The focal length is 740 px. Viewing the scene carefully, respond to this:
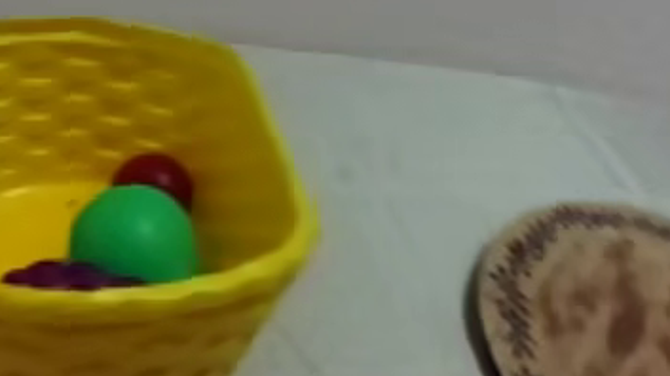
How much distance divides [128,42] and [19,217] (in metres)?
0.119

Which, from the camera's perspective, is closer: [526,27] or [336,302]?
[336,302]

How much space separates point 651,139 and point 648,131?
0.67 inches

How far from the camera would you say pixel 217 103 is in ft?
1.336

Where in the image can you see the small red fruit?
(156, 173)

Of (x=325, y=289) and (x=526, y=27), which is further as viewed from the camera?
(x=526, y=27)

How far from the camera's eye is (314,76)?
63.9cm

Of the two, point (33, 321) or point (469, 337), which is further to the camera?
point (469, 337)

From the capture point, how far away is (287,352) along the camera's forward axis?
0.367 meters

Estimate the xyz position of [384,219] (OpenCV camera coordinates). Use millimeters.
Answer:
(32, 20, 479)

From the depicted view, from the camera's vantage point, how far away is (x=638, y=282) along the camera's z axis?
0.432 meters

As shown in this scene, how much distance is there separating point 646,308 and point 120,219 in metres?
0.304

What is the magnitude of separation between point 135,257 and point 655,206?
400 mm

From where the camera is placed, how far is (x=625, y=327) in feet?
1.294

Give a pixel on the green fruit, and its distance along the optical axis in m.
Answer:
(135, 230), 0.334 m

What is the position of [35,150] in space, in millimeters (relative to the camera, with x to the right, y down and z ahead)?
(-180, -25, 415)

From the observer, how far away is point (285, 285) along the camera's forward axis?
265 millimetres

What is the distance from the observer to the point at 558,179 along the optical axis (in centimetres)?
54.9

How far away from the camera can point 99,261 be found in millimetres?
329
